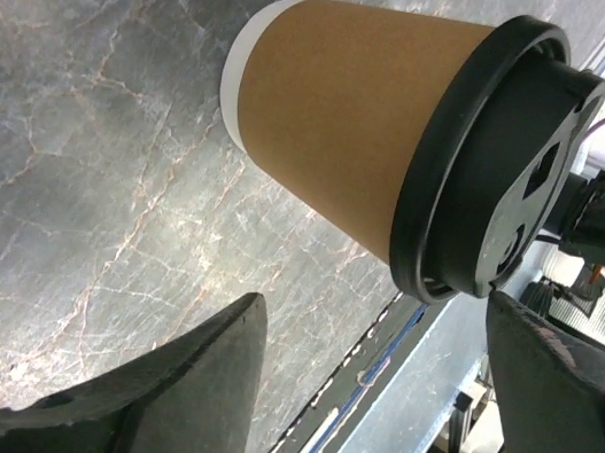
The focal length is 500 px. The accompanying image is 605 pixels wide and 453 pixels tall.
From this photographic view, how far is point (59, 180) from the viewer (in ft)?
0.488

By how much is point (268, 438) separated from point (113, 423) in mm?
285

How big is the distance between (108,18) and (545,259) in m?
0.826

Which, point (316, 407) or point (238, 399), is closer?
point (238, 399)

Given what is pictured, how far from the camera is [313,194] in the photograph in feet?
0.494

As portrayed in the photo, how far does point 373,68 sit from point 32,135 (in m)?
0.089

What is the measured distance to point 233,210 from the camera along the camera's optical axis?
0.205m

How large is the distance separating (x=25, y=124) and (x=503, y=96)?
118 millimetres

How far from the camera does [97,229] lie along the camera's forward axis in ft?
0.541

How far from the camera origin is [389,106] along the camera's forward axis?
12.3cm

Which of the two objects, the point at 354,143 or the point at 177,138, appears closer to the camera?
the point at 354,143

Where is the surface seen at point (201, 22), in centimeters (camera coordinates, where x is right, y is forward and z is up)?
(-3.0, 15.7, 6.2)

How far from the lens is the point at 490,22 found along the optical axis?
29.7 centimetres

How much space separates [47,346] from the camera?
0.562 feet

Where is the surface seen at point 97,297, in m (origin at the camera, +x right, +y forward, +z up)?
(-0.067, 0.177, -0.024)

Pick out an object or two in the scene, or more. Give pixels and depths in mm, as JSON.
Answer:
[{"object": "coffee", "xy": [357, 142], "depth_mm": 128}]

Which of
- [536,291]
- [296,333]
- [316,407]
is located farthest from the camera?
[536,291]

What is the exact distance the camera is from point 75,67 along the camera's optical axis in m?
0.138
